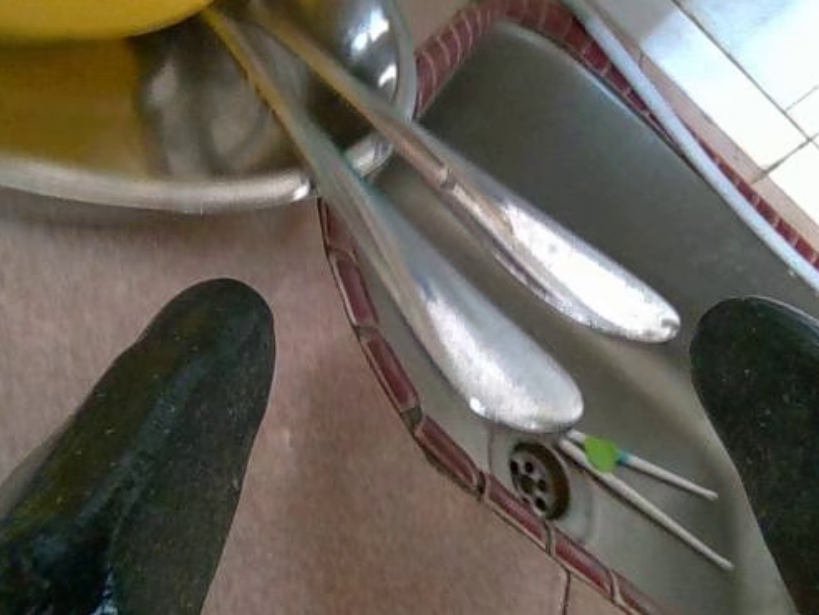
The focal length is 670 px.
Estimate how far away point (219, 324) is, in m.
0.084
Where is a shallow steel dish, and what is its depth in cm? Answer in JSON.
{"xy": [92, 174], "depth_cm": 9.6}
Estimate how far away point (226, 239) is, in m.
0.135
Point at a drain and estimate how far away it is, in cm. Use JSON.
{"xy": [539, 476], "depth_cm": 39.5}
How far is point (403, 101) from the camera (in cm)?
15.4
